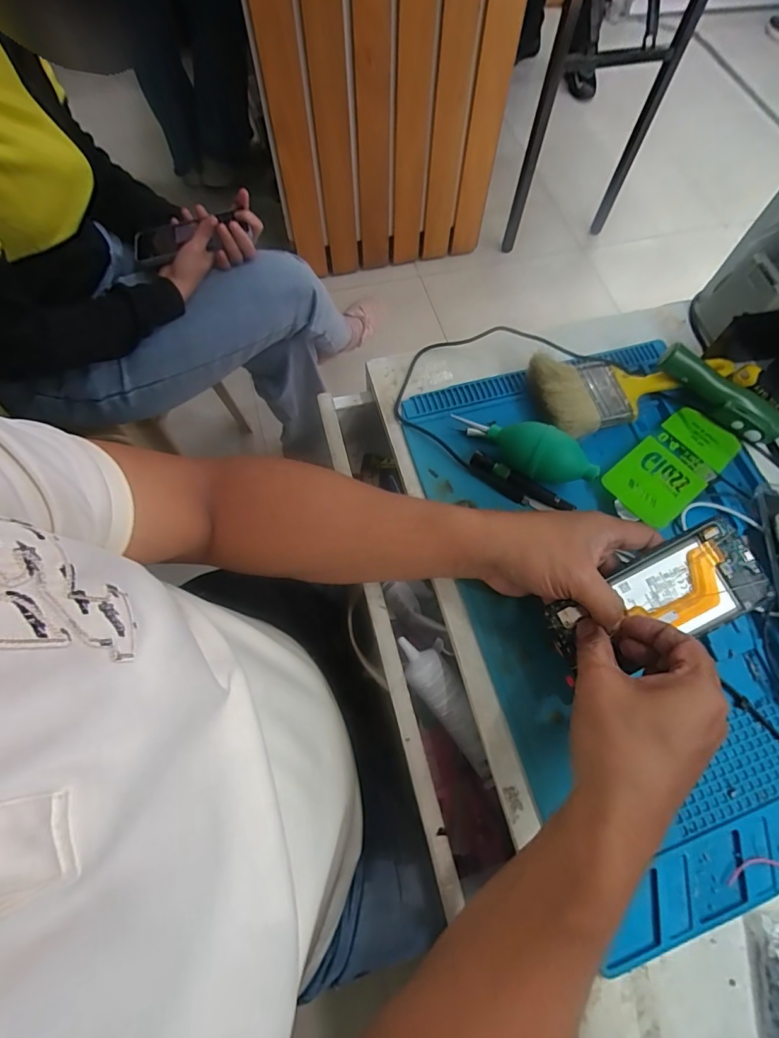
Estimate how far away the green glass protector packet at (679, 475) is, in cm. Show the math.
Edge pixels: (620, 515), (718, 425)
Real size across the line of sight ~ 12.8 cm
Apparent size = sqrt((718 - 620)**2 + (515 - 425)**2) = 133 px
Focal length ~ 470 px
Distance = focal length * real size / apparent size = 470 * 12.8 / 133 = 45.2 cm
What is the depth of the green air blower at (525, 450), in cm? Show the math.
Edge pixels: (457, 415), (589, 481)
Real size across the line of sight ~ 13.6 cm
Apparent size = sqrt((589 - 457)**2 + (481 - 415)**2) = 148 px
Distance = focal length * real size / apparent size = 470 * 13.6 / 148 = 43.2 cm
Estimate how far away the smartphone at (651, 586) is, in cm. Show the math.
Edge pixels: (558, 651), (753, 555)
Real size across the line of sight ~ 16.7 cm
Apparent size = sqrt((753 - 558)**2 + (651 - 555)**2) = 217 px
Distance = focal length * real size / apparent size = 470 * 16.7 / 217 = 36.2 cm
